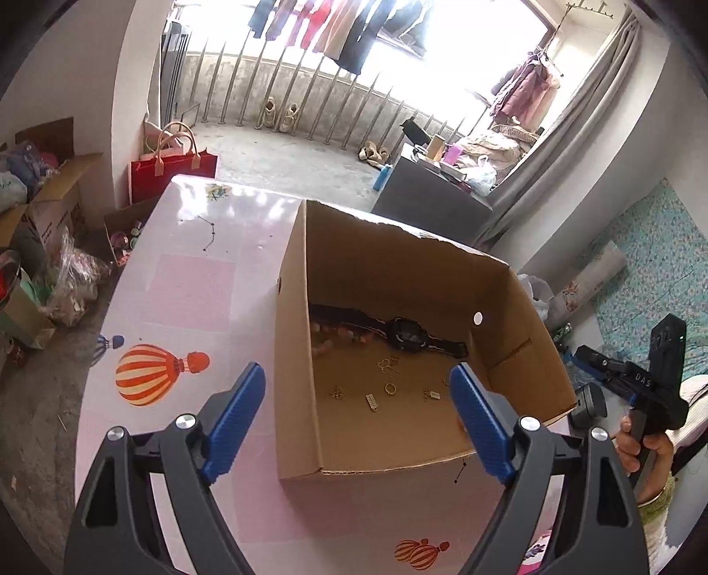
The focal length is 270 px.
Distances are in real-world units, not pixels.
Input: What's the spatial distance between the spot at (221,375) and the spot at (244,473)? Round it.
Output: As the crow flies, the spot at (221,375) to the spot at (244,473) is 3 inches.
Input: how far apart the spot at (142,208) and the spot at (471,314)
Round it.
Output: The vector from the spot at (142,208) to the spot at (471,314) has a length of 38 inches.
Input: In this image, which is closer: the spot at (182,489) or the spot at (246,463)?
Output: Checking the spot at (182,489) against the spot at (246,463), the one with less depth is the spot at (182,489).
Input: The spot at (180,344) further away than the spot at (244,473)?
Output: yes
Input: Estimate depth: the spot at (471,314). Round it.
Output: The spot at (471,314) appears at a camera distance of 14 inches.
